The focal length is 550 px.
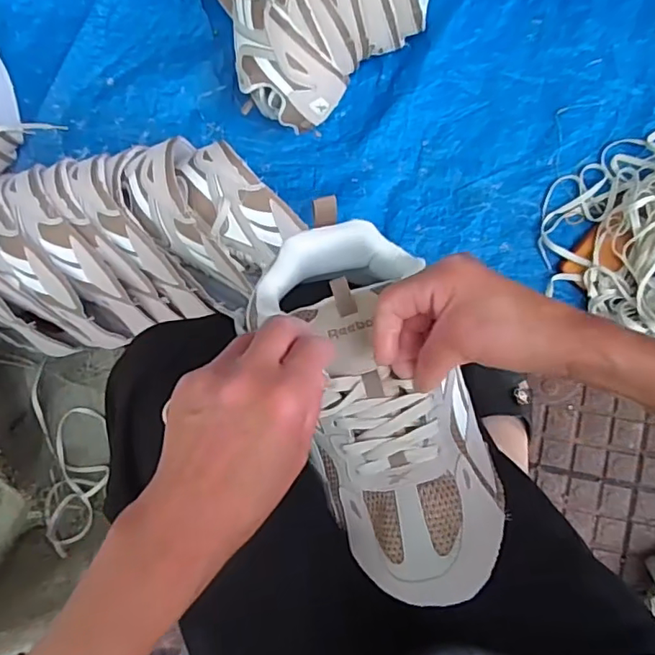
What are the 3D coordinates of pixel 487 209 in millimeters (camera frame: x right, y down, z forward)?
(212, -156, 725)

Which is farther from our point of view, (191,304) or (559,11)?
(559,11)

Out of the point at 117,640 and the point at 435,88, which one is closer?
the point at 117,640

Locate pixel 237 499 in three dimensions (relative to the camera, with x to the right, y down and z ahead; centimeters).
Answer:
(-3.9, 7.4, 23.6)

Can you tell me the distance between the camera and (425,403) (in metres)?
0.335

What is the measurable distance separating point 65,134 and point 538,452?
773mm

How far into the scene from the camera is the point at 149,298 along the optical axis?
0.638 meters

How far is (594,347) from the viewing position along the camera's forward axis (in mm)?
275

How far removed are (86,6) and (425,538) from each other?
0.839 metres

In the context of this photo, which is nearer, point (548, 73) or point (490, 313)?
point (490, 313)

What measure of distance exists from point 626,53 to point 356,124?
1.193 ft

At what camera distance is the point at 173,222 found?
2.018ft

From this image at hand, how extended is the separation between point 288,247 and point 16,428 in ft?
1.891

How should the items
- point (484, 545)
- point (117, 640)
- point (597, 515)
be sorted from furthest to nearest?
point (597, 515) → point (484, 545) → point (117, 640)

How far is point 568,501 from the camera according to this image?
2.303ft

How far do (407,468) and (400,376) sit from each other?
0.057 m

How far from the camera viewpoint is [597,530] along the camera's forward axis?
702 millimetres

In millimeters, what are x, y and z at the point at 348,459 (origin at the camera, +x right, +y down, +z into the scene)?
(13, 82, 341)

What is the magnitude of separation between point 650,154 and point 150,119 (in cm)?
66.8

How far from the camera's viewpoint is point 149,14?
781 mm

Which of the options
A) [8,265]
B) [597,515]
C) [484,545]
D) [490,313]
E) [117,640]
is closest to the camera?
[117,640]

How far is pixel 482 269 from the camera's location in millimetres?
286

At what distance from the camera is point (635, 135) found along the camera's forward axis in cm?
71.0
